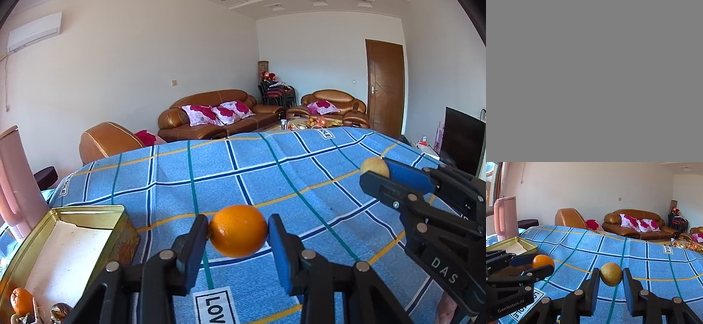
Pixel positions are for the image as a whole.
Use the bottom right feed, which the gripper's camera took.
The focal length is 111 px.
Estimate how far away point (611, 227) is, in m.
2.398
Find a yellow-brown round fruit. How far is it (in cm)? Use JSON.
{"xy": [611, 276], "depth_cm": 10.9}
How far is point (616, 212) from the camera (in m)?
2.789
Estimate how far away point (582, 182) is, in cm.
227.6
